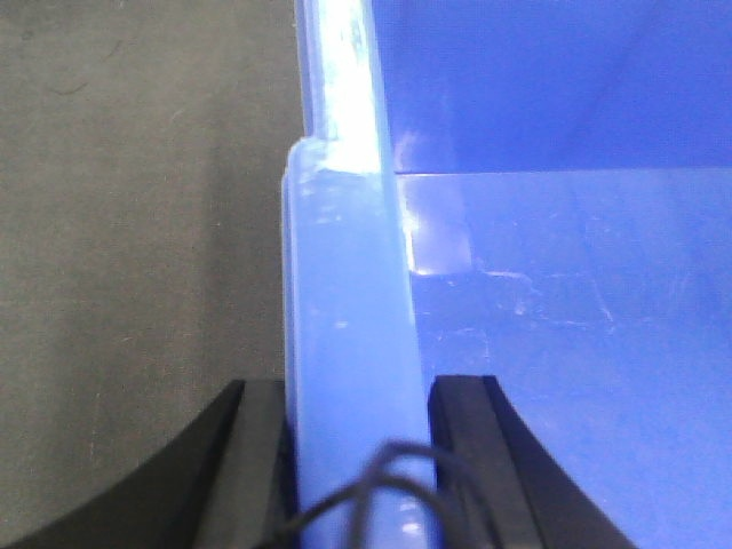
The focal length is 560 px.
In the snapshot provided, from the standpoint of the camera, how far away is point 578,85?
0.262 meters

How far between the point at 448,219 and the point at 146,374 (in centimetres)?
29.3

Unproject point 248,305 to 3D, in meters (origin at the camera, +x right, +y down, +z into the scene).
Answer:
(-0.085, 0.046, 0.460)

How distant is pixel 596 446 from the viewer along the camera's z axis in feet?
0.874

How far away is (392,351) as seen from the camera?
0.098 m

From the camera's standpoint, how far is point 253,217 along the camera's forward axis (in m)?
0.523

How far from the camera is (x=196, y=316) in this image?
0.492 metres

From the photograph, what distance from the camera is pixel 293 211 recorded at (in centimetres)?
11.1

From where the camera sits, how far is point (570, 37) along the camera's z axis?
9.16 inches

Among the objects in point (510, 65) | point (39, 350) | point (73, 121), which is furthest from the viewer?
point (73, 121)

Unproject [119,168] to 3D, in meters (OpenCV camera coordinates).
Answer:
(-0.235, -0.082, 0.572)

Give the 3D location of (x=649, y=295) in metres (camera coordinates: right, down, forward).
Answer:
(0.157, 0.024, 0.302)

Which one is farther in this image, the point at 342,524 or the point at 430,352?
the point at 430,352

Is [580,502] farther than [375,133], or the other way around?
[375,133]

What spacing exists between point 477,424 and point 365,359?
21 millimetres

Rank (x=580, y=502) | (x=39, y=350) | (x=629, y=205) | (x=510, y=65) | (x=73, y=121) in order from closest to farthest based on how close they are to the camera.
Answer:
(x=580, y=502)
(x=510, y=65)
(x=629, y=205)
(x=39, y=350)
(x=73, y=121)

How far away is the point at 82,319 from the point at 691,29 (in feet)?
1.516

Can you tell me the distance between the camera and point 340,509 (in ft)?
0.289

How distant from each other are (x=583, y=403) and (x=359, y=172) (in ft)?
0.697

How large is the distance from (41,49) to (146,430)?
43.4 centimetres

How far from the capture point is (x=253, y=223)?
20.38 inches

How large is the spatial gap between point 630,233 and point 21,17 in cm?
64.5

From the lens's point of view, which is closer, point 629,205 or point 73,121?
point 629,205
